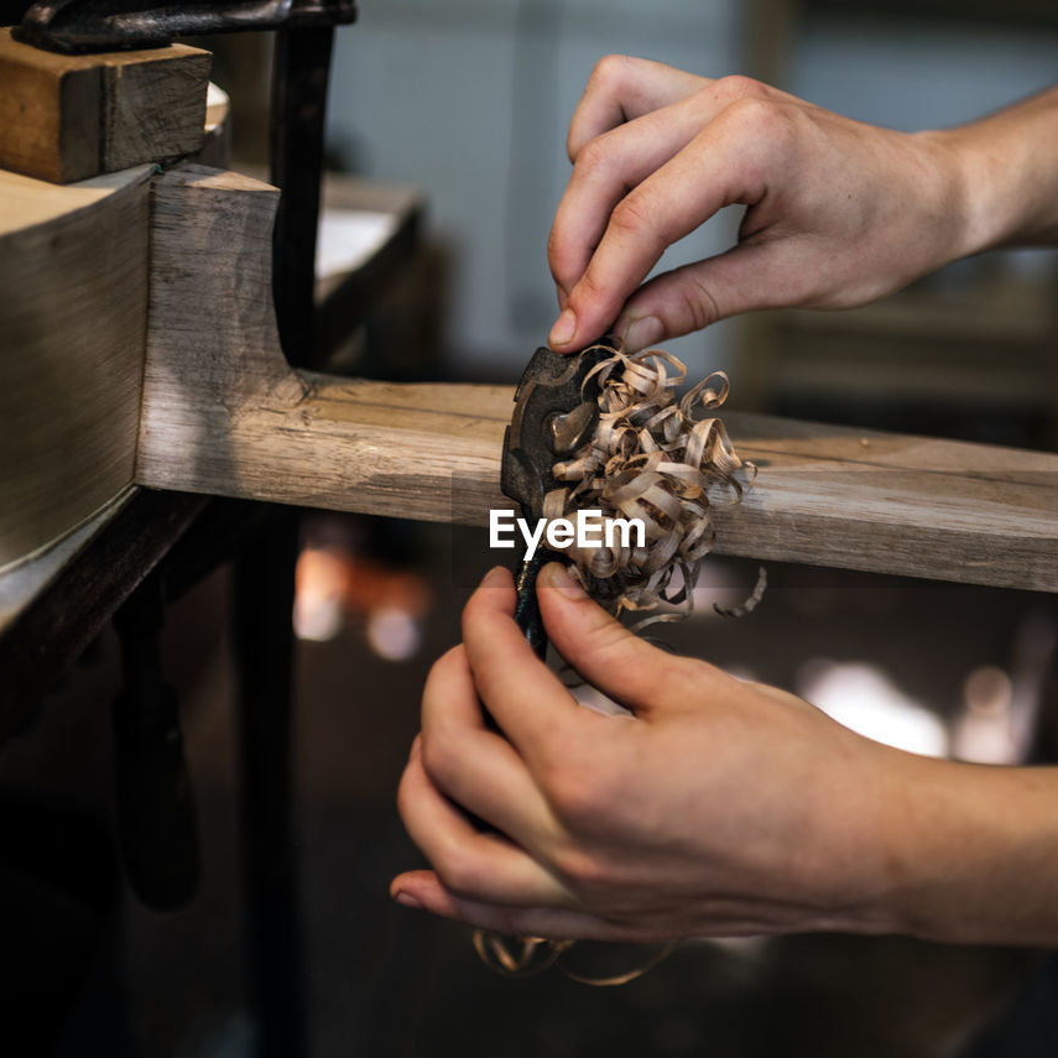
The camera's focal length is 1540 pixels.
**Question:** depth from camera for the dark metal tool located at 543,447
Tell me briefly.
**Answer:** 19.0 inches from the camera.

**Question:** Need depth of the wooden block from the camera. Answer in a sentence.
**Answer:** It's about 17.2 inches away.

**Question:** Give me the direct distance from the wooden block located at 61,105 to the dark metal tool located at 543,447. Answer in a sentence.
**Answer:** It comes to 6.7 inches.

